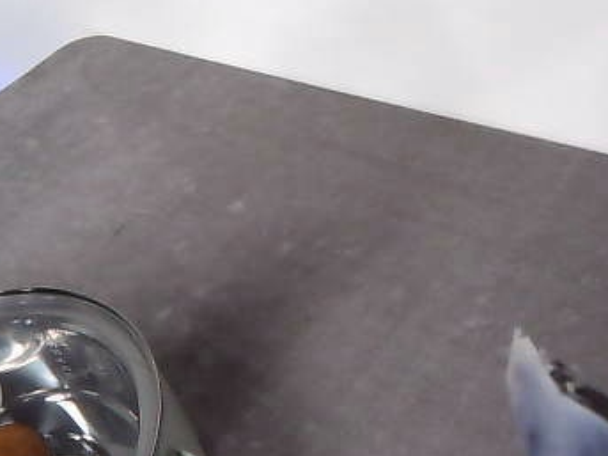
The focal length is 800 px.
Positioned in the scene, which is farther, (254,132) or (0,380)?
(254,132)

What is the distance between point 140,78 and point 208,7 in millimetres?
127

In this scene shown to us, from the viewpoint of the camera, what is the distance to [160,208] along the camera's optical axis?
78.7 centimetres

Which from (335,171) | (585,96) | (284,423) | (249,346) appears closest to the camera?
(284,423)

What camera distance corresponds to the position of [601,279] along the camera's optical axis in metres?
0.648

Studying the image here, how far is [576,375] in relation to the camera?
1.937 feet

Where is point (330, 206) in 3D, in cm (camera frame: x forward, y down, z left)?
(75.3, -2.0, -2.5)

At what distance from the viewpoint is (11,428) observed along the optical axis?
1.683 feet

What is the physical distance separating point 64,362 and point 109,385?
3.8 cm

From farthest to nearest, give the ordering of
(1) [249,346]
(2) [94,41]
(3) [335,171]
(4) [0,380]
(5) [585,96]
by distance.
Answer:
(2) [94,41], (3) [335,171], (5) [585,96], (1) [249,346], (4) [0,380]

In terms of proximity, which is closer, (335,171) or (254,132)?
(335,171)

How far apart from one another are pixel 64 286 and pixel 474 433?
1.261 feet

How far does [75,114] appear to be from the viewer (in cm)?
93.2

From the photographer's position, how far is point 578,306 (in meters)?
0.633

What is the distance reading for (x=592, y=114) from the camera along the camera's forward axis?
0.735 meters

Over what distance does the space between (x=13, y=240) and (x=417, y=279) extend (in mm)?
401

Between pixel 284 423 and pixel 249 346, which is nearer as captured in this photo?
pixel 284 423

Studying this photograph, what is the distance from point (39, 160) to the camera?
87.5cm

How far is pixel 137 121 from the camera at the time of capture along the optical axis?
35.52 inches

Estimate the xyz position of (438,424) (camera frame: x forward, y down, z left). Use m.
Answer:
(0.577, 0.139, -0.095)

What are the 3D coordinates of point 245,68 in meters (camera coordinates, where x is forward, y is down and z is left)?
(0.949, -0.191, 0.070)

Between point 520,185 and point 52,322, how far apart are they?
0.430 meters

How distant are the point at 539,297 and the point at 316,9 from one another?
0.377 m
